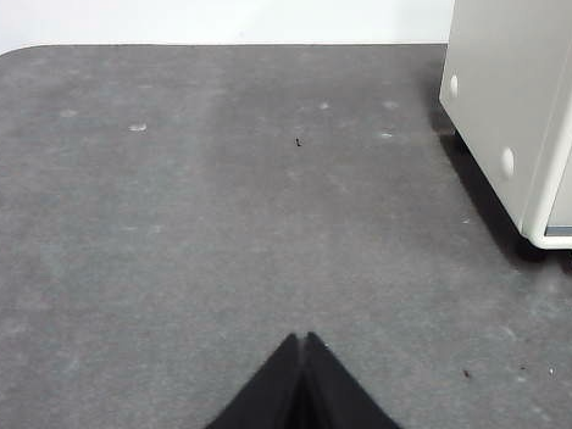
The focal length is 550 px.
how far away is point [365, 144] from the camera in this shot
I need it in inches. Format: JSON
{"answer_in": 18.7}
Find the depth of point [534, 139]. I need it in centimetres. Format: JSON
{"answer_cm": 29.1}
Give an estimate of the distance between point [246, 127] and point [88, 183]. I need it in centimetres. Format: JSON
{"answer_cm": 15.1}
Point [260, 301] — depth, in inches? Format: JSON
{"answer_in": 12.1}
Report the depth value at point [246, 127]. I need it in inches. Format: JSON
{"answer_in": 19.9}
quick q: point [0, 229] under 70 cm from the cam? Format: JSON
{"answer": true}
